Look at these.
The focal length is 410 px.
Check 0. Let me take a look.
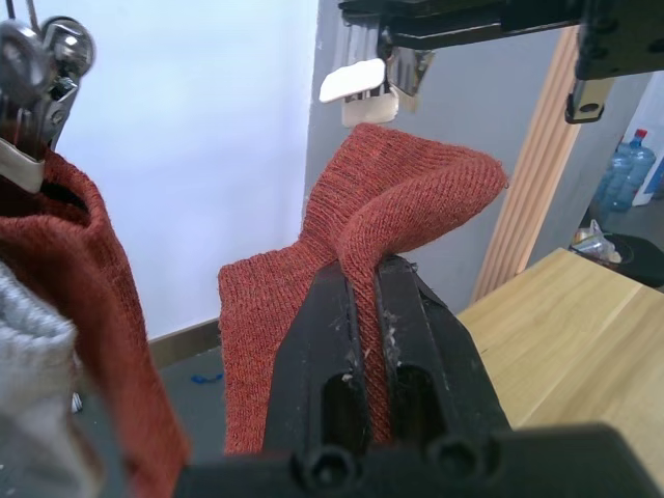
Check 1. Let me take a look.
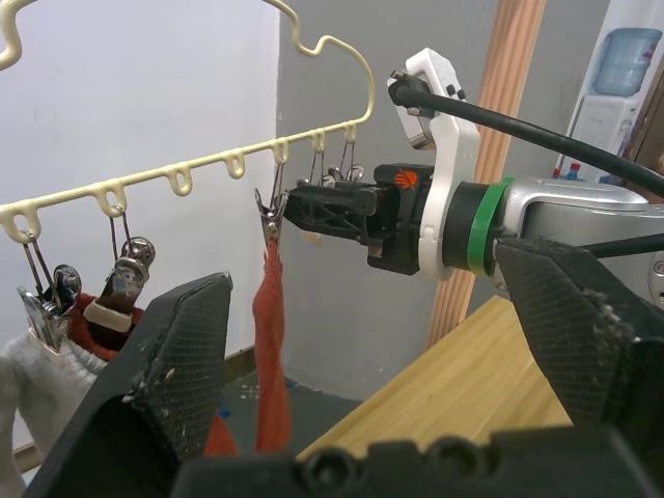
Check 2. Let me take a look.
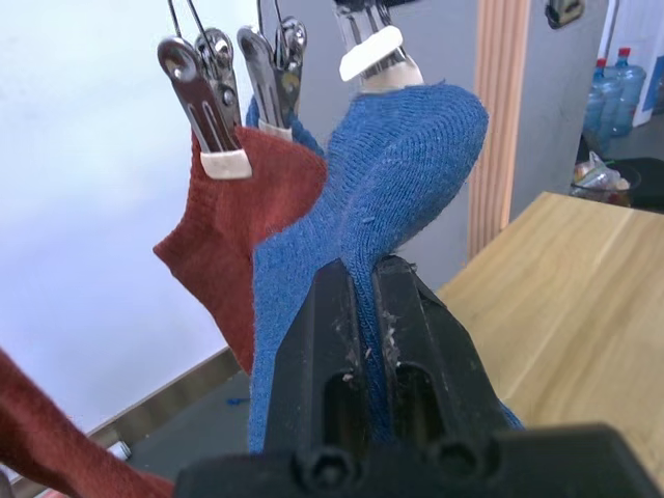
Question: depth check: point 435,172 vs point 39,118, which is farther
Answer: Point 39,118.

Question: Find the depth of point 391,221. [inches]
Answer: 3.7 inches.

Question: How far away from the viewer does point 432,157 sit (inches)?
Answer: 3.8 inches.

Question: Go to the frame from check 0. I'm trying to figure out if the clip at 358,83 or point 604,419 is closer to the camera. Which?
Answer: The clip at 358,83.

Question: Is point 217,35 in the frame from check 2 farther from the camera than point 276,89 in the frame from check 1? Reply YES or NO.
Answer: NO.

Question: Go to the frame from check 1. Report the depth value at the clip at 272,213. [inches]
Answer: 8.5 inches.

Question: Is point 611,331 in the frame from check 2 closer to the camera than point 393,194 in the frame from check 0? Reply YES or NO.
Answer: NO.

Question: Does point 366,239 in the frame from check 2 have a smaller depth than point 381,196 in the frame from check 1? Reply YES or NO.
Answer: YES.

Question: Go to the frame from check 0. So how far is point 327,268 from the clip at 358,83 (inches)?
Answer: 3.0 inches.

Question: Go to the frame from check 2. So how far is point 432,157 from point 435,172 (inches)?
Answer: 0.2 inches.

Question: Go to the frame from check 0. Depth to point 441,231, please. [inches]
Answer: 3.9 inches.

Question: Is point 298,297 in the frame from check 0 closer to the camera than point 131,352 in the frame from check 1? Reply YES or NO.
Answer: NO.

